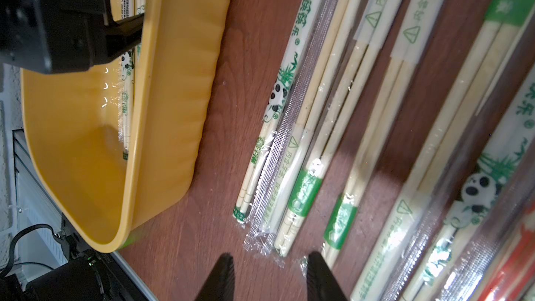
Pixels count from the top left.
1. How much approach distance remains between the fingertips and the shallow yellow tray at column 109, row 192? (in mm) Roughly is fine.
111mm forward.
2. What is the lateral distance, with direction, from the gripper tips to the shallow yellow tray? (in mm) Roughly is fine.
149mm left or so.
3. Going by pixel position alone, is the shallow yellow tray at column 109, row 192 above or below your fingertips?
The shallow yellow tray at column 109, row 192 appears above the fingertips in the 2D image.
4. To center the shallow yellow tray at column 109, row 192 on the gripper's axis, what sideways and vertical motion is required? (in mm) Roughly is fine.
Shift 149mm left and 59mm down.
